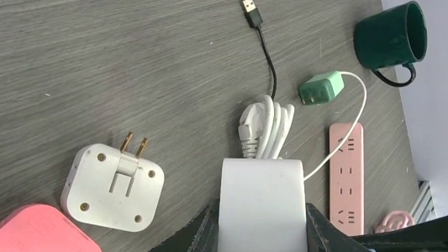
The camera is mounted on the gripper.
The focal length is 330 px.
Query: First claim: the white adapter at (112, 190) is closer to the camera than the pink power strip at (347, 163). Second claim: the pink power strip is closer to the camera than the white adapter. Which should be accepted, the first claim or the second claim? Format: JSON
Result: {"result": "the first claim"}
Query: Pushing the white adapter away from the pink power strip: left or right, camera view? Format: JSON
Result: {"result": "left"}
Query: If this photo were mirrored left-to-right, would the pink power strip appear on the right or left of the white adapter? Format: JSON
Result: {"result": "left"}
